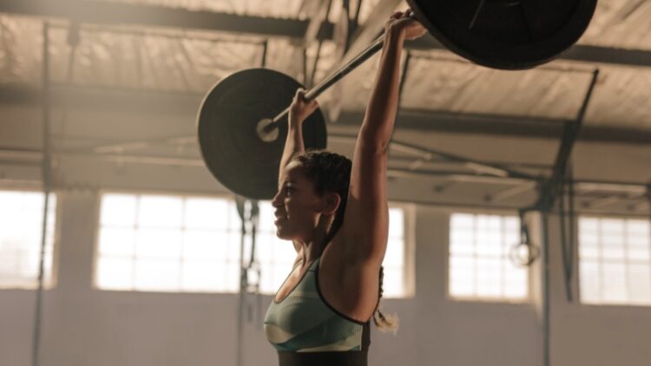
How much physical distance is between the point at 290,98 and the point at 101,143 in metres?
3.50

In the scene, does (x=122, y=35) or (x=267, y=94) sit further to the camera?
(x=122, y=35)

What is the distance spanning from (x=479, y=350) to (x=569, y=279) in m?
1.15

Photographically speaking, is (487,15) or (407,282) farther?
(407,282)

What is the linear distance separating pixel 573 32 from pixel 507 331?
20.7 ft

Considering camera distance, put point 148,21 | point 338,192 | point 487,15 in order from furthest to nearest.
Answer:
point 148,21
point 338,192
point 487,15

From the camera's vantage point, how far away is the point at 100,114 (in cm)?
647

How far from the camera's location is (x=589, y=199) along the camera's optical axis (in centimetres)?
765

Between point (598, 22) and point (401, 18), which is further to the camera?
point (598, 22)

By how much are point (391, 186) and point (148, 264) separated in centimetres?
211

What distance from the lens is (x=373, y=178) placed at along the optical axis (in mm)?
1385

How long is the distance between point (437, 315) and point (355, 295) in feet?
19.2

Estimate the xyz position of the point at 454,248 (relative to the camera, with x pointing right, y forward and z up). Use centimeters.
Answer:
(114, 743, -58)

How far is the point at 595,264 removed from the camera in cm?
780

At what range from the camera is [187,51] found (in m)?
5.59

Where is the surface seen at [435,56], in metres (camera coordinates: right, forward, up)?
(0.73, 5.57, 0.84)

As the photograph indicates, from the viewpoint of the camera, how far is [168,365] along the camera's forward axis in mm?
6633

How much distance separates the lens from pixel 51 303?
647 centimetres

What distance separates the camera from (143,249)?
6.86 m

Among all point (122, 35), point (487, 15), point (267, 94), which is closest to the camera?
point (487, 15)

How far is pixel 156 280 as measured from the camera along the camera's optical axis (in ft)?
22.5

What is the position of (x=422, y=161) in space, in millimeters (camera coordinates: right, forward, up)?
(722, 6277, 159)

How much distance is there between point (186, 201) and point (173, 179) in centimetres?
27
